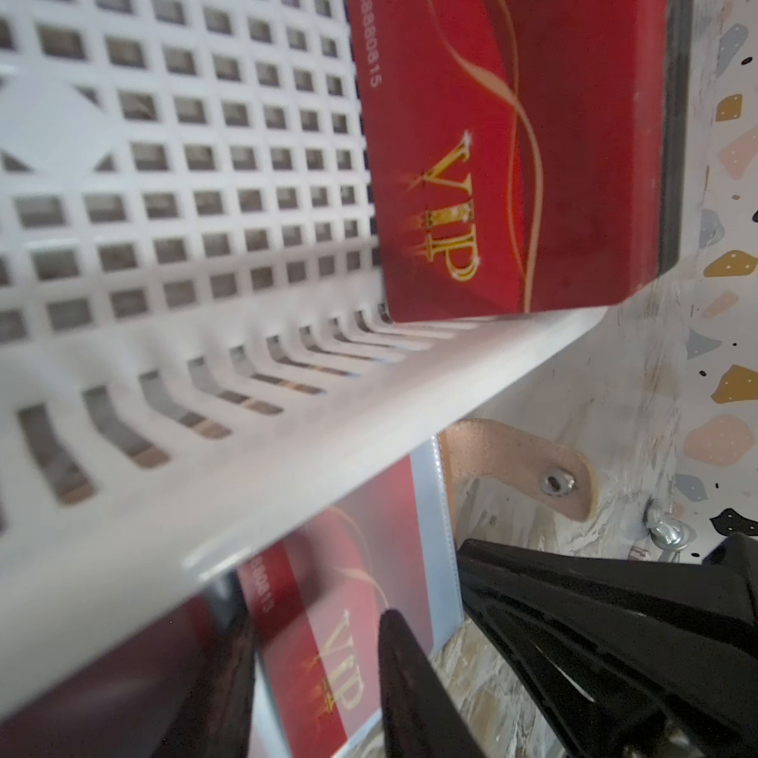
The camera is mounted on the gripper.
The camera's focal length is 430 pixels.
### how much do we shift the wrist sideways to center the fingers on the white slotted plastic basket at (65, 364)
Answer in metres.
0.042 metres left

